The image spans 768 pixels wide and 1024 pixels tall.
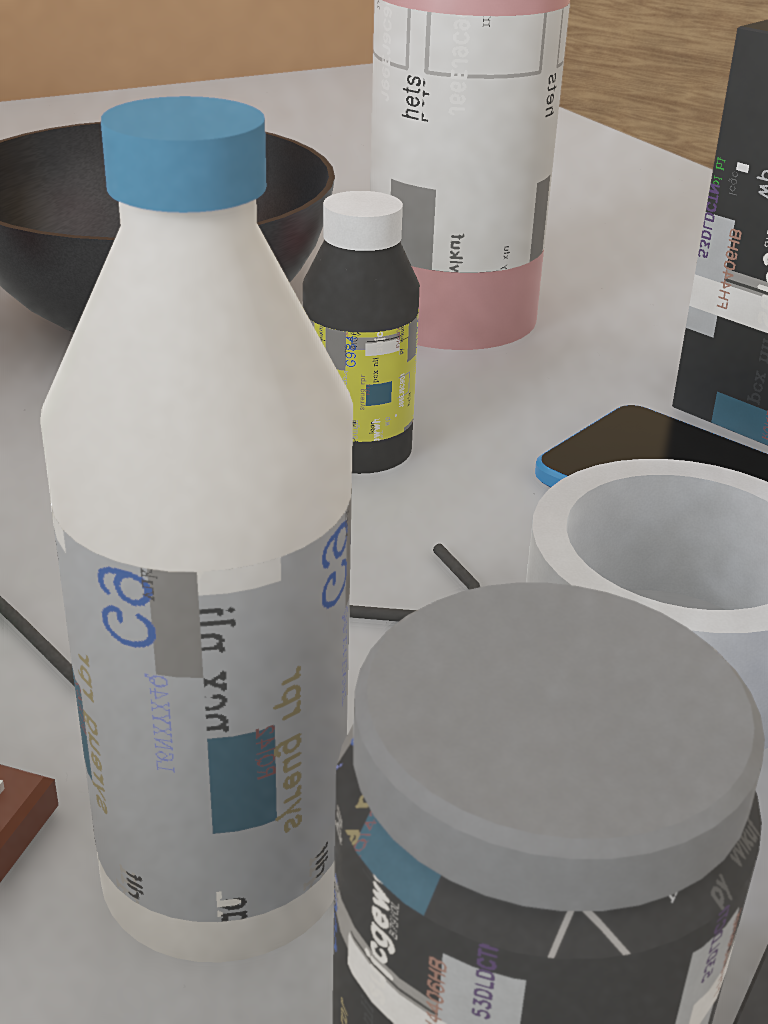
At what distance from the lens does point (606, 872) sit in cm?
18.0

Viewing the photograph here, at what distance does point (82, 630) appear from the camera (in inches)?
10.62

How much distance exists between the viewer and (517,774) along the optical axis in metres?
0.190

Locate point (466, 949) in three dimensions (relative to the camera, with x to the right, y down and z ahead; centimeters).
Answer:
(1.2, 6.6, 19.0)

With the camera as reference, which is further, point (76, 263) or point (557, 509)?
point (76, 263)

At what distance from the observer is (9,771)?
0.345 m

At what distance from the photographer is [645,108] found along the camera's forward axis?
2.637 metres

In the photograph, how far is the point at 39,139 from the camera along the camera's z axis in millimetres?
656

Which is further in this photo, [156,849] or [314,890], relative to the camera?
[314,890]

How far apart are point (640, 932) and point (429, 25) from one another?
0.445m

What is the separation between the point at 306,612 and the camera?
0.873ft

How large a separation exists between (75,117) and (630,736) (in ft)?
2.805

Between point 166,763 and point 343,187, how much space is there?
60.6cm

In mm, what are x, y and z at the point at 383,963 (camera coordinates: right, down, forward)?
(0, 74, 206)

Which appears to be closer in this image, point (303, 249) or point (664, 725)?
point (664, 725)

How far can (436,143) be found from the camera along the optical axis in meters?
0.564

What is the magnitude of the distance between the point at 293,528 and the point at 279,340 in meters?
0.038

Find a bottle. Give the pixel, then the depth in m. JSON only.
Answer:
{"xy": [368, 321], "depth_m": 0.477}
